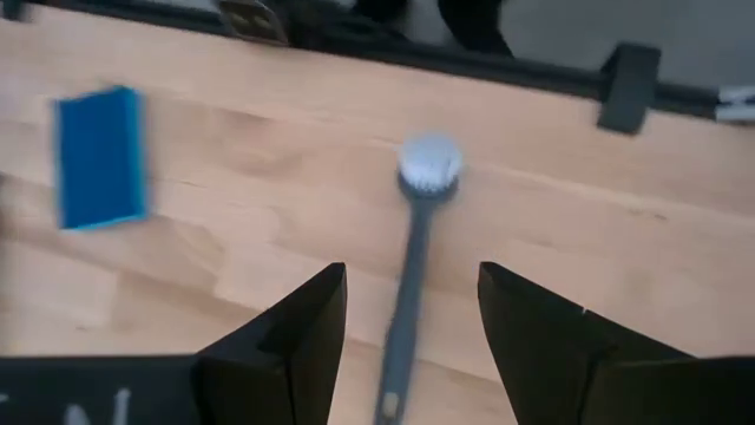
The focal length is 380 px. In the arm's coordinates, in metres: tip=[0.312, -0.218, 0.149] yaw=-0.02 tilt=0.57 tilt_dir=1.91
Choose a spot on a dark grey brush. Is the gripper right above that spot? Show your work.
Dark grey brush: pixel (411, 266)
Going straight down, the gripper lands at: (447, 284)
Gap right in the picture ≈ -0.020 m
Gap up in the picture ≈ 0.012 m
Picture right, in the arm's axes = (cos(yaw), sin(yaw)) = (cos(-0.02), sin(-0.02)) = (1.000, -0.020)
Picture up, in the arm's axes = (-sin(yaw), cos(yaw)) = (0.020, 1.000)
Move = gap right × picture right + gap up × picture up = -0.020 × (1.000, -0.020) + 0.012 × (0.020, 1.000) = (-0.020, 0.012) m
New position = tip + move = (0.312, -0.218) + (-0.020, 0.012) = (0.292, -0.206) m
Distance to move = √((-0.020)² + 0.012²) = 0.023 m
Lined up (within 0.02 m)? 0.023 ≥ 0.02, so no
